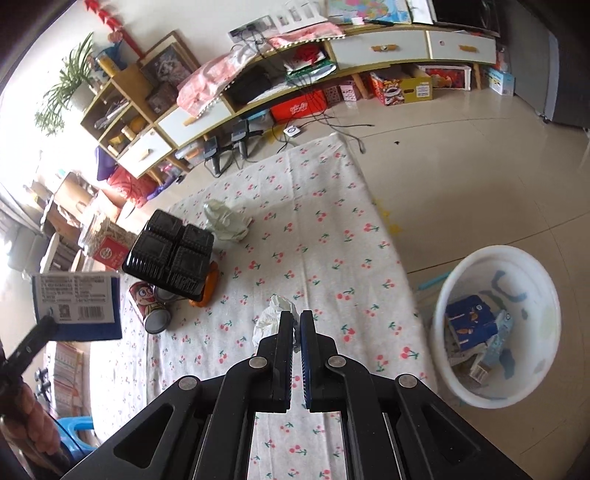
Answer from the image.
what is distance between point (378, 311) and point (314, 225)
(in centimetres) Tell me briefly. Close to 13.3 centimetres.
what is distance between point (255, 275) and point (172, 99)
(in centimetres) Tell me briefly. Close to 120.2 centimetres.
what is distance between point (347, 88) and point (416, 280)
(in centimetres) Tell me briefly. Close to 98.2 centimetres.
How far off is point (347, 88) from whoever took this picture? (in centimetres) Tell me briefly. The camera is 87.6 centimetres from point (347, 88).
